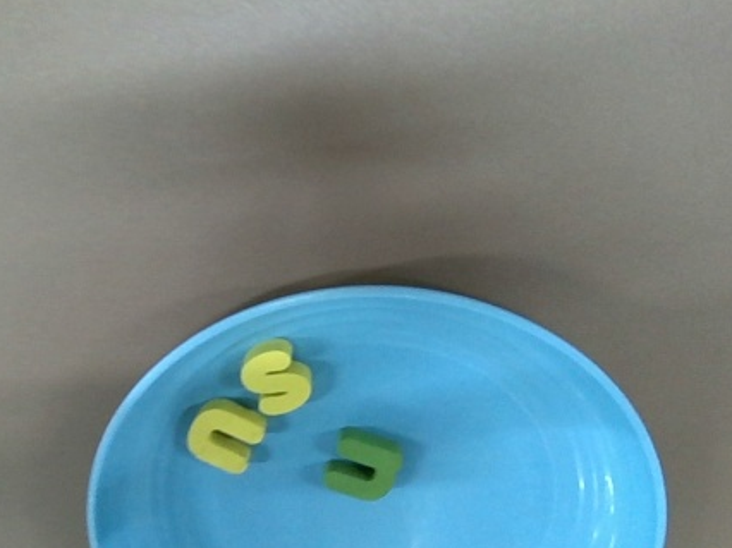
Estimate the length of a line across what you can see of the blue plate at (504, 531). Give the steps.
Actual size ≈ 19.1 cm
Opposite edges: (88, 511), (665, 511)
Size in the image = 665 − 88 = 577 px
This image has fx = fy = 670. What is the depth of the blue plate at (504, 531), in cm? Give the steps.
Depth = focal length × actual size ÷ size in the image = 670 × 19.1 ÷ 577 = 22.2 cm
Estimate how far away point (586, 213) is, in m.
0.20
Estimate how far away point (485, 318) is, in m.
0.19
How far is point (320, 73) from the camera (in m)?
0.19
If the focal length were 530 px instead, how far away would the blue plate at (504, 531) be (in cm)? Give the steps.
Depth = focal length × actual size ÷ size in the image = 530 × 19.1 ÷ 577 = 17.5 cm
